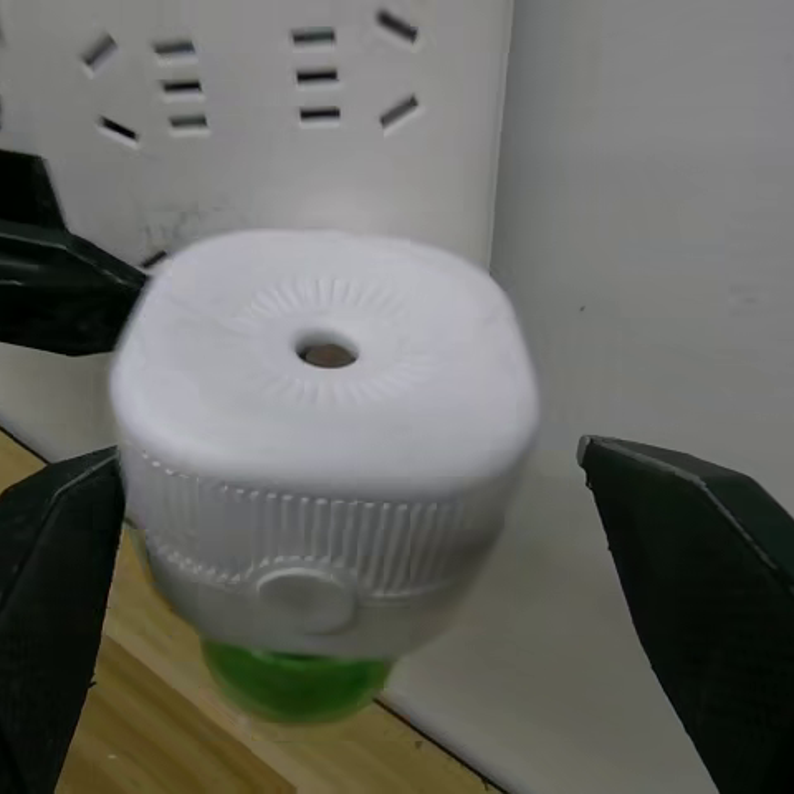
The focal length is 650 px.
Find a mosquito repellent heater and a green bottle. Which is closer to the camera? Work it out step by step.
Mosquito repellent heater: pixel (328, 422), depth ≈ 7.6 cm
Green bottle: pixel (296, 679), depth ≈ 10.2 cm
Compare the depths: 7.6 < 10.2
Answer: mosquito repellent heater
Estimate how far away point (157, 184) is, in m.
0.127
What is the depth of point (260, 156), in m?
0.118
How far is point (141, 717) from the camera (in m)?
0.307
